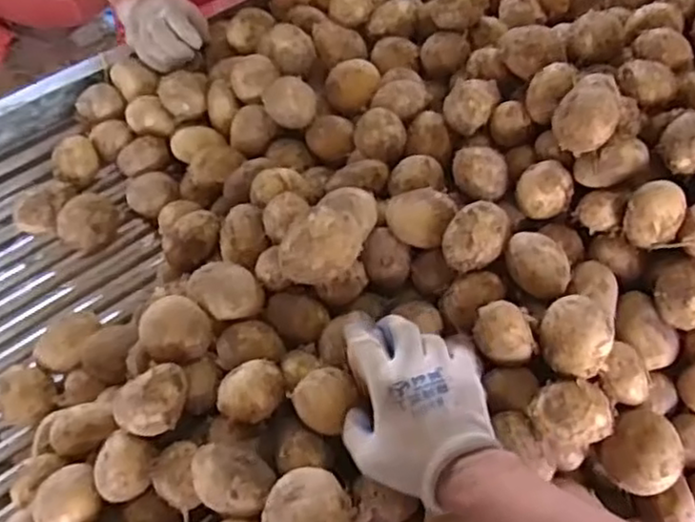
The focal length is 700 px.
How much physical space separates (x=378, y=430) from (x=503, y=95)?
1.375ft

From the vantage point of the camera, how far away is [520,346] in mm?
593

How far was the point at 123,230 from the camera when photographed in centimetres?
87.2

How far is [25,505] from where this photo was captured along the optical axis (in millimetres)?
641

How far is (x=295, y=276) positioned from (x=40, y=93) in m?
0.473

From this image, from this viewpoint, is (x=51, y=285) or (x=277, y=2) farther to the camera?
(x=277, y=2)

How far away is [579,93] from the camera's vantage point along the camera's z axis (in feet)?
2.058

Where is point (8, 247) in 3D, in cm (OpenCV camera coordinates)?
(-39.3, -1.6, 86.3)

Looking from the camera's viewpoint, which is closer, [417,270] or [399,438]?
[399,438]

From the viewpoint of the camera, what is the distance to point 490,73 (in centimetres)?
75.0

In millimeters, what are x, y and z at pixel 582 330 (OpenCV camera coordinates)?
(195, 58, 558)

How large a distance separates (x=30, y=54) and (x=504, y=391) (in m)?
1.971

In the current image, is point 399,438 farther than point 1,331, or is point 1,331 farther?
point 1,331

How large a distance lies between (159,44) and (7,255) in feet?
1.018

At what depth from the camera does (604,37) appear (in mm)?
714

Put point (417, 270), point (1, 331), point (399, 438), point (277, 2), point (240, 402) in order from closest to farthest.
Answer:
point (399, 438) < point (240, 402) < point (417, 270) < point (1, 331) < point (277, 2)

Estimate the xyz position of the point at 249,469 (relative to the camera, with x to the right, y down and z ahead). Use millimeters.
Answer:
(-75, 165, 564)

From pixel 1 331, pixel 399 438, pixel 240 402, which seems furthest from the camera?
pixel 1 331

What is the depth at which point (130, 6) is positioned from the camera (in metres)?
0.928

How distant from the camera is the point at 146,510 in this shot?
2.075 ft

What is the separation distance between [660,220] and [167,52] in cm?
62.1

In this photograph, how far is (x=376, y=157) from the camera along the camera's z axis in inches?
29.17

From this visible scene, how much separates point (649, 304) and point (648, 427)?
0.381 ft
